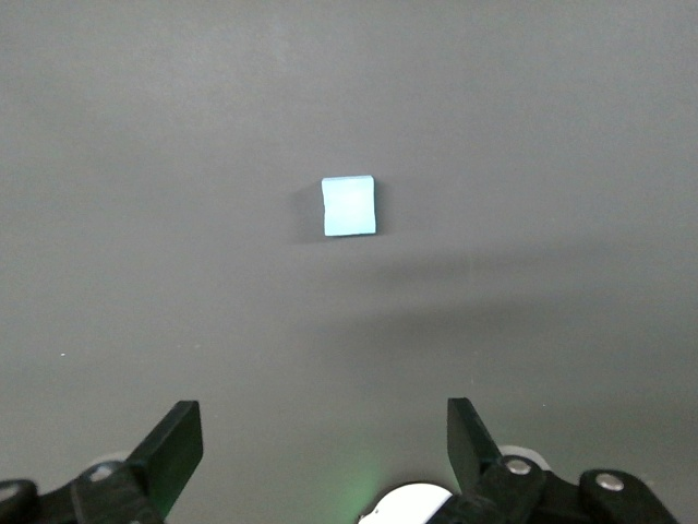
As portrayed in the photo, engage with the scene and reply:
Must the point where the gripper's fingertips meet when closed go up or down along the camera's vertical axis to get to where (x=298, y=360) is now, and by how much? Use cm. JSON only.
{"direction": "down", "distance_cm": 6.9}

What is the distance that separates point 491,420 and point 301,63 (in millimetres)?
549

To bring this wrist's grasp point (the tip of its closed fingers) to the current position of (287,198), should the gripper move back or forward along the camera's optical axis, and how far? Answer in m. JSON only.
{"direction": "forward", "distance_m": 0.368}

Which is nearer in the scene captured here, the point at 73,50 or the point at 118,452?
the point at 73,50

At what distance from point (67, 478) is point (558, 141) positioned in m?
0.84

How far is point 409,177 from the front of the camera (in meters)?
0.53

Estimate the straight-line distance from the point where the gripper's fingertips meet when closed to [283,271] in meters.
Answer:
0.40

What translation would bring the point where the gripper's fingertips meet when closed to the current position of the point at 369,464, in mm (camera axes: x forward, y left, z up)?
(472, -36, -237)

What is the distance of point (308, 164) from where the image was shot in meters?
0.52

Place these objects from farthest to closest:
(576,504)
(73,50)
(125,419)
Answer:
(125,419) > (73,50) > (576,504)

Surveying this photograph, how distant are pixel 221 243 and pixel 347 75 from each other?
259 mm

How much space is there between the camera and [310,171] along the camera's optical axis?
0.52 m

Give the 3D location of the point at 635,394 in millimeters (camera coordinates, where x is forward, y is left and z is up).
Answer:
(613, -414, -187)

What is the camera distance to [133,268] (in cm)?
55.1

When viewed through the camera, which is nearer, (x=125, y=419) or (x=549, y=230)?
(x=549, y=230)

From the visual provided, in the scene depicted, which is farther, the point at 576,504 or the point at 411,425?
the point at 411,425

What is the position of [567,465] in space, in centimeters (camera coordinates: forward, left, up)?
(64.4, -33.1, -30.5)

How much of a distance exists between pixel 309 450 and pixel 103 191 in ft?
1.49

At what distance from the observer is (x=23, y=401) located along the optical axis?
0.60 m

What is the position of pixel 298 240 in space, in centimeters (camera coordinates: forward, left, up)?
(54.6, 7.0, 3.4)

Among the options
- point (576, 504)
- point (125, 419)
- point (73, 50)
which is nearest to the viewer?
point (576, 504)

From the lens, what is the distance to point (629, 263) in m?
0.56

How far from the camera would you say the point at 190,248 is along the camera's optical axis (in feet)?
1.79

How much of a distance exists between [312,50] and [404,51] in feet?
0.35

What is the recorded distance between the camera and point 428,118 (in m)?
0.51

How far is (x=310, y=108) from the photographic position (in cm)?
50.5

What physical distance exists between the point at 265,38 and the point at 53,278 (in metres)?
0.41
